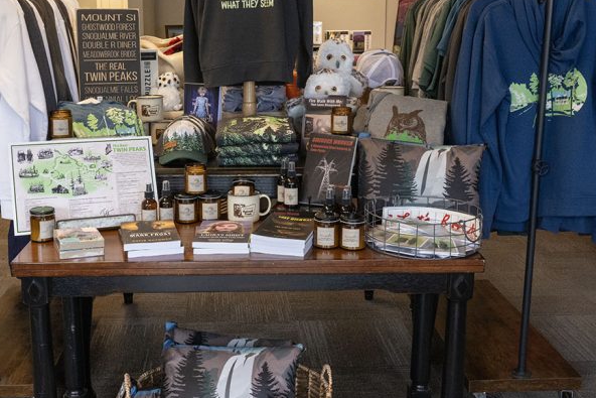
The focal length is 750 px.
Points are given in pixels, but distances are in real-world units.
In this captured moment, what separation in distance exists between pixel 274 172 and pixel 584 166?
40.4 inches

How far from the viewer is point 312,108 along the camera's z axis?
2599 mm

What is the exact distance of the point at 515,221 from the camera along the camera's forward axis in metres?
2.57

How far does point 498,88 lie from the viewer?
2380mm

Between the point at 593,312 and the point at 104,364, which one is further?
the point at 593,312

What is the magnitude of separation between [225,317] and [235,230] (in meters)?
1.57

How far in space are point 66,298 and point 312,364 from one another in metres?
1.23

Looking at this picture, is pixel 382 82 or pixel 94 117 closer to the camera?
pixel 94 117

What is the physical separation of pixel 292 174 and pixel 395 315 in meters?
1.54

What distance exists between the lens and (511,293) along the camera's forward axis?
3969 millimetres

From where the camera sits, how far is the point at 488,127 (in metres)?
2.46

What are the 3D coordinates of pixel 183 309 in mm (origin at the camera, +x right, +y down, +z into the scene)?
(-563, 544, 3690)

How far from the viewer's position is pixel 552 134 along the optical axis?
2.53 metres

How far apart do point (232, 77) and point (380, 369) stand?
132cm

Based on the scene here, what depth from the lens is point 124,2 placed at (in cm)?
1163

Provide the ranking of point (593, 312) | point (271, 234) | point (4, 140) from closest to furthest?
1. point (271, 234)
2. point (4, 140)
3. point (593, 312)

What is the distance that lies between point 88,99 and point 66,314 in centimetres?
79

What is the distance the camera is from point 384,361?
3.15 m

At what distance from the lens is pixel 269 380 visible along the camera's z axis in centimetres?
211

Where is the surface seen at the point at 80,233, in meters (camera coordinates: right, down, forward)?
(-0.61, 0.10, 2.08)

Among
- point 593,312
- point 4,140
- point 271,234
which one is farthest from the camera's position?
point 593,312

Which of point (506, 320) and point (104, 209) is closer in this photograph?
point (104, 209)

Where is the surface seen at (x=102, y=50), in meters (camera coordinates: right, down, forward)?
(-0.71, -0.53, 2.66)
